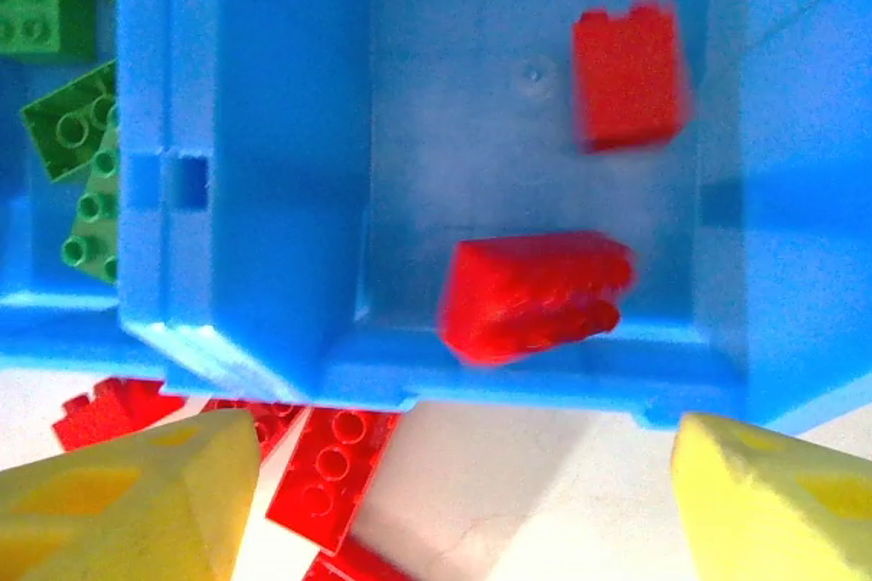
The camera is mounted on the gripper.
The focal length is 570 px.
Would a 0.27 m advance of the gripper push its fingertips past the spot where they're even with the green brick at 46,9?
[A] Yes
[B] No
A
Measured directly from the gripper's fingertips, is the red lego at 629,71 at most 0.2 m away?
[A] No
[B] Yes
B
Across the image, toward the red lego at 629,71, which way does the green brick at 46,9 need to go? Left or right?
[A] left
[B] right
B
